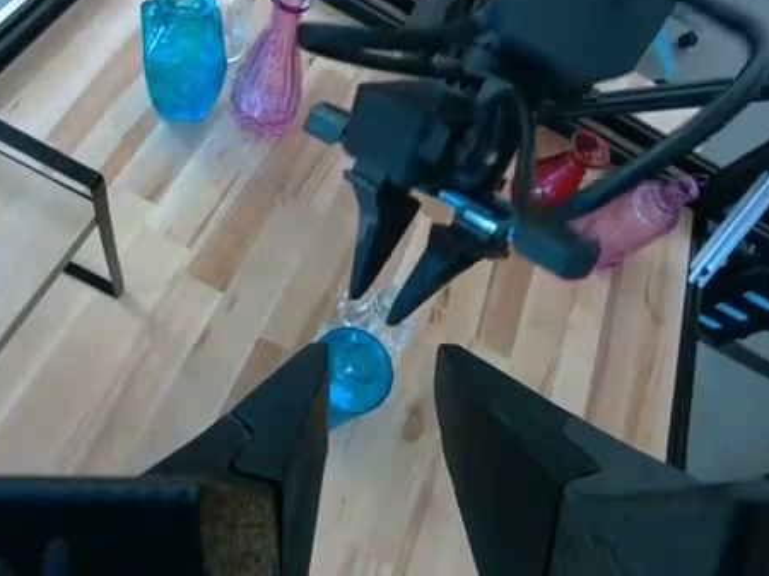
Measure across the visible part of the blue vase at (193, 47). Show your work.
Actual size ≈ 6.4 cm
Edge pixels: (145, 51), (223, 46)
Size in pixels = √((223 − 145)² + (51 − 46)²) = 78 px
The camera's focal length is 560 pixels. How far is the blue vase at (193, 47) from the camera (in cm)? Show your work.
Depth = focal length × actual size / size in pixels = 560 × 6.4 / 78 = 45.9 cm
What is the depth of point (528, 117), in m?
0.274
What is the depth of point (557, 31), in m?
0.206
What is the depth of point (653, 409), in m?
0.555
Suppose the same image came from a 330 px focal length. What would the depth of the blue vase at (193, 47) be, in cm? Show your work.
Depth = focal length × actual size / size in pixels = 330 × 6.4 / 78 = 27.1 cm
